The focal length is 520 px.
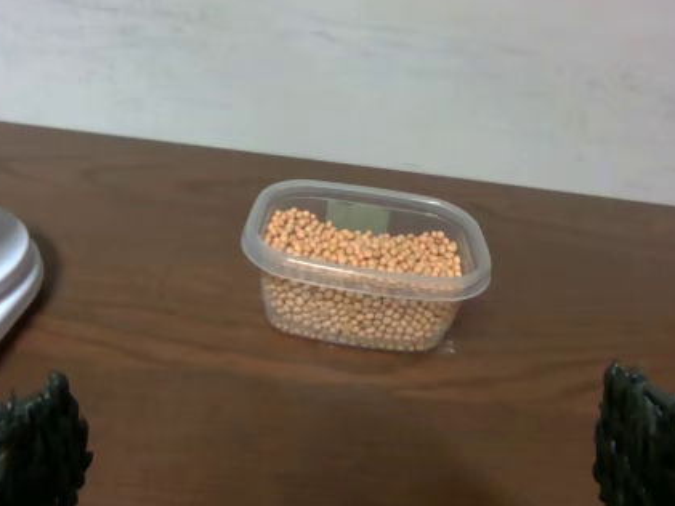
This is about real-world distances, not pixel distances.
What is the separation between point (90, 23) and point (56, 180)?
0.174 meters

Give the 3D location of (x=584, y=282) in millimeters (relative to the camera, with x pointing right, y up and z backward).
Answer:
(218, -26, -461)

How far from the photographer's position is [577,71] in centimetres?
56.0

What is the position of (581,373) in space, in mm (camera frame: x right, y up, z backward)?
(166, -83, -357)

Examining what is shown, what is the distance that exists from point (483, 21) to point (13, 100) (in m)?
0.520

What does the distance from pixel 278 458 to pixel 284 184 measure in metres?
0.191

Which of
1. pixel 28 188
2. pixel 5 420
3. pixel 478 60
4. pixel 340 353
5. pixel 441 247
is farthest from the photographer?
pixel 478 60

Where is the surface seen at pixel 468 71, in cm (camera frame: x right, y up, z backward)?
(14.2, 19.7, -55.9)

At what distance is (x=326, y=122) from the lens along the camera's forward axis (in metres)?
0.588

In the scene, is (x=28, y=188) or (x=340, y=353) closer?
(x=340, y=353)

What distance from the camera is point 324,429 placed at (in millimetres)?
293

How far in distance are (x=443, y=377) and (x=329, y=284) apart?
0.102m

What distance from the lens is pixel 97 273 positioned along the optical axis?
38.5 cm

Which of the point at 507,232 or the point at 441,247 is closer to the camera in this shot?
the point at 441,247

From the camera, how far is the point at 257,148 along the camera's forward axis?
604mm

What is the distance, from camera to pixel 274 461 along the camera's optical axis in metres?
0.272

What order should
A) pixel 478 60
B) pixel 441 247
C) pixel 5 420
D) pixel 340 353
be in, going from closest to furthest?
pixel 5 420 < pixel 340 353 < pixel 441 247 < pixel 478 60

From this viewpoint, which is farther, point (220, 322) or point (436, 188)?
point (436, 188)

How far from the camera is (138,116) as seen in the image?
0.582 meters

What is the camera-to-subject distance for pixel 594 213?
0.586 m

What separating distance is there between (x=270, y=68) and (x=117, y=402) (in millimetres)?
392

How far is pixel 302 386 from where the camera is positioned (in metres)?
0.317

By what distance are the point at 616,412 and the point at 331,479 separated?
202 mm
